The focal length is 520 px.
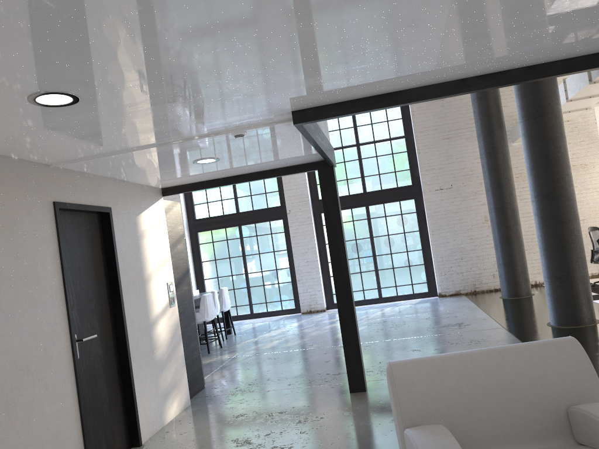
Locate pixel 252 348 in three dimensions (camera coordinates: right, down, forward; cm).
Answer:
(-73, 183, 816)

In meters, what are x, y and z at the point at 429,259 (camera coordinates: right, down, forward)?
(2.85, 0.59, 11.41)

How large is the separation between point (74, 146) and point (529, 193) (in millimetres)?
9751

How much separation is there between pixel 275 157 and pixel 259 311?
26.0 ft

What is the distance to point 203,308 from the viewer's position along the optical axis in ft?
27.3

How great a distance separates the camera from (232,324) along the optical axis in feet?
32.4

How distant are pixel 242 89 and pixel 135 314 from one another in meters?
2.67

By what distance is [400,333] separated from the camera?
7.66 meters

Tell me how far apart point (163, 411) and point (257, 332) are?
5070 millimetres

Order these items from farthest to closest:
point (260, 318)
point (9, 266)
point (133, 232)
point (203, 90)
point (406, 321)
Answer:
point (260, 318)
point (406, 321)
point (133, 232)
point (9, 266)
point (203, 90)

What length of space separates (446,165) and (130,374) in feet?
28.2

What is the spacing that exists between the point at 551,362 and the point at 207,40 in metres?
2.20

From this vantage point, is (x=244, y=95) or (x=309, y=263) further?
(x=309, y=263)

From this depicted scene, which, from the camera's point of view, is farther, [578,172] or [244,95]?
[578,172]

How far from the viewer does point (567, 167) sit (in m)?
6.53

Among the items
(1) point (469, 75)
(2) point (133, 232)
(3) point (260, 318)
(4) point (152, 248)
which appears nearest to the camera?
(1) point (469, 75)

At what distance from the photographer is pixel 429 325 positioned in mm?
7951

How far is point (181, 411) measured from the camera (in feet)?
17.0

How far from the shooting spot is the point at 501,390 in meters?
2.52

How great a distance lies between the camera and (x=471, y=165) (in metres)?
11.0

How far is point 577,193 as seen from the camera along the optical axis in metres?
10.6

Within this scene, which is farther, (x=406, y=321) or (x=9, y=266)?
(x=406, y=321)

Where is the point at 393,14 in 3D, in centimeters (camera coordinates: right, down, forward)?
(37, -85, 202)
